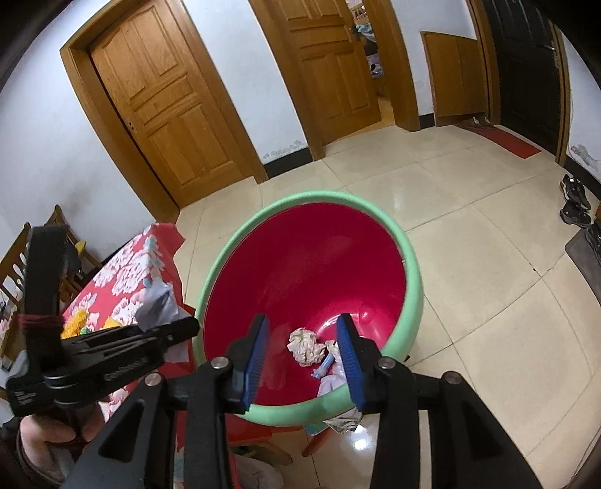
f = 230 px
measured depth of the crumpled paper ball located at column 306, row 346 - 0.381m
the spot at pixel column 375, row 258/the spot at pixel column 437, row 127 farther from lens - The spot at pixel column 437, row 127
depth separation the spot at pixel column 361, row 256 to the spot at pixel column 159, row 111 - 0.933m
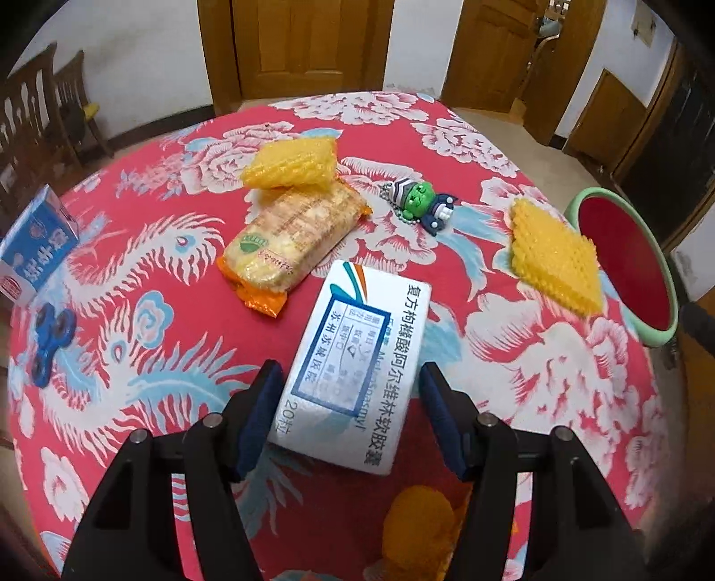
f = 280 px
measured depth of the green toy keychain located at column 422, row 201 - 0.163m
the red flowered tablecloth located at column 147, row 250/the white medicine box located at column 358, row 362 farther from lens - The red flowered tablecloth
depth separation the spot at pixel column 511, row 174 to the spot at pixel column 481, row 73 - 1.089m
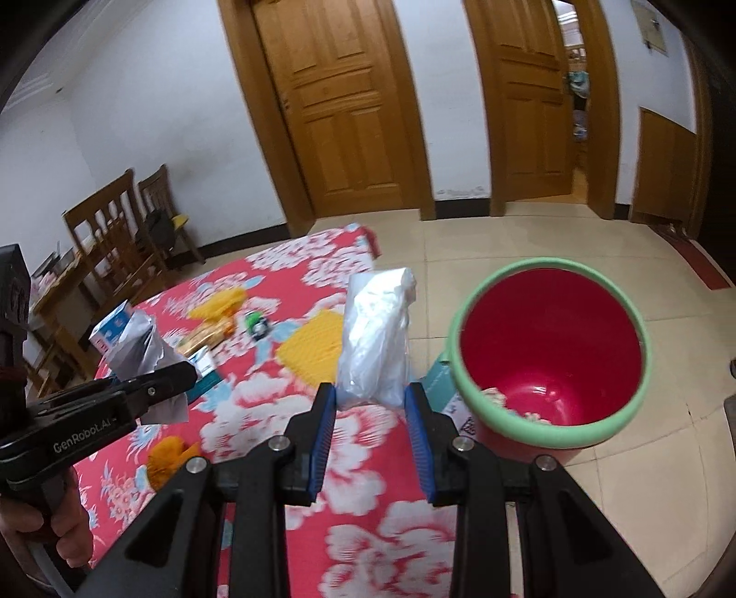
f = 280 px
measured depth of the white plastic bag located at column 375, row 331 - 0.127m
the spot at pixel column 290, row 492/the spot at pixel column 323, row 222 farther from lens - The spot at pixel column 323, row 222
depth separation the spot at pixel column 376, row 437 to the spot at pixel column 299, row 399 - 0.041m
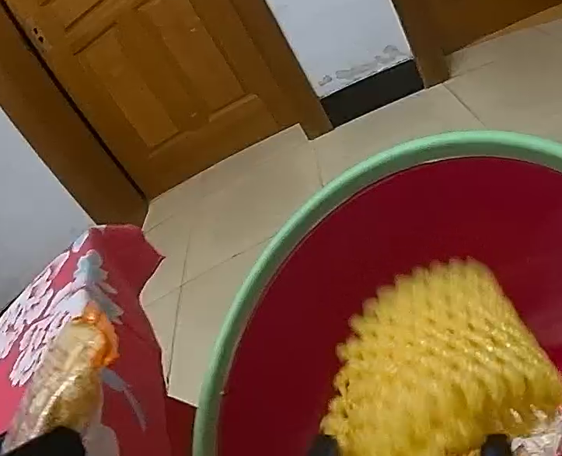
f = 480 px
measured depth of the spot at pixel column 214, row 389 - 0.249m
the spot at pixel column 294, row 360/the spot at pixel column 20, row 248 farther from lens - The spot at pixel column 20, row 248
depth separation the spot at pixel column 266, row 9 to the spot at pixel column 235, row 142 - 0.514m
